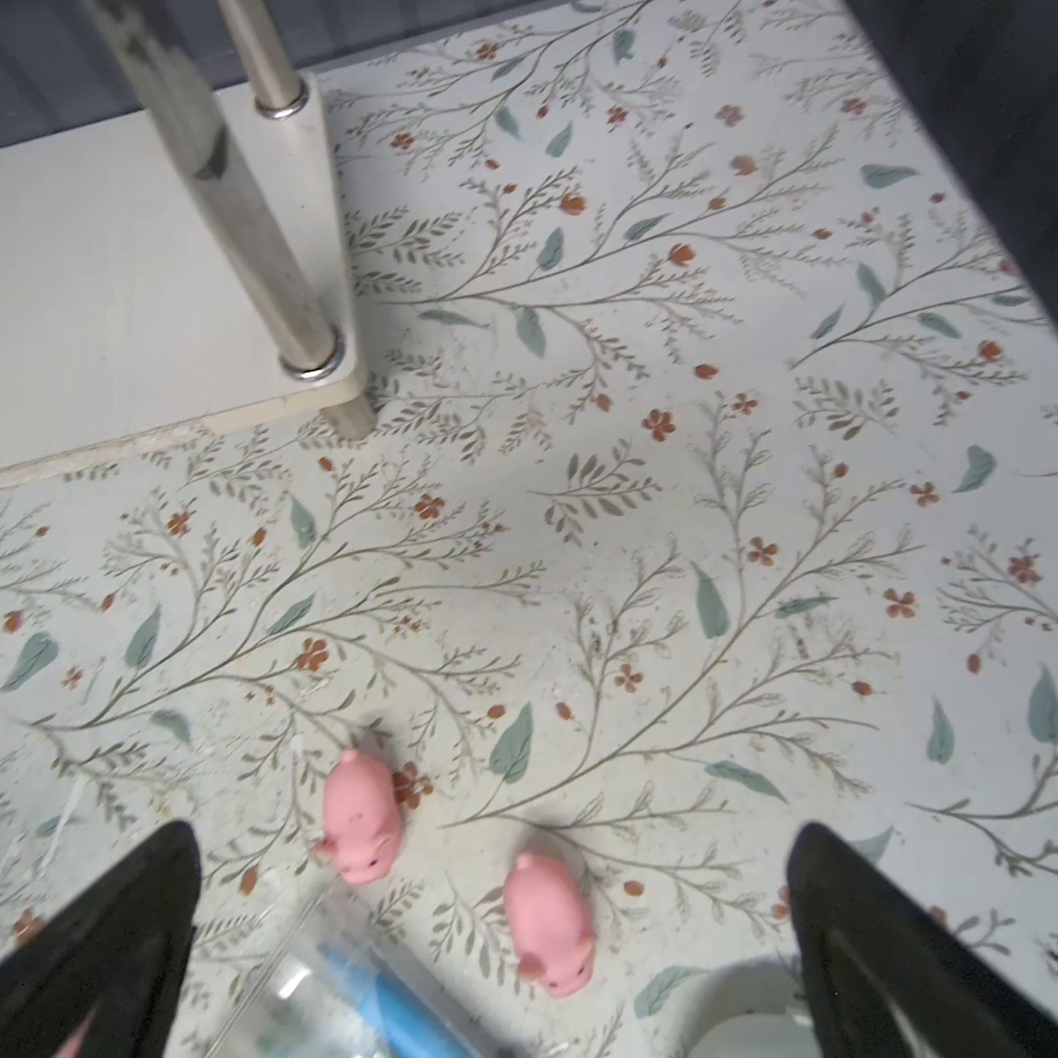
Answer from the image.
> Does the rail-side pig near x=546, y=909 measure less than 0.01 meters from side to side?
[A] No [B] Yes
[A] No
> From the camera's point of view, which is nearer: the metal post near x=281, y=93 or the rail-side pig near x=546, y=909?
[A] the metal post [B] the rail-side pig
[B] the rail-side pig
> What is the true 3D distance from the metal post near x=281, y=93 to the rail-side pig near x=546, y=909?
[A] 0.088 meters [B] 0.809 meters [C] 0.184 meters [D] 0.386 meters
[D] 0.386 meters
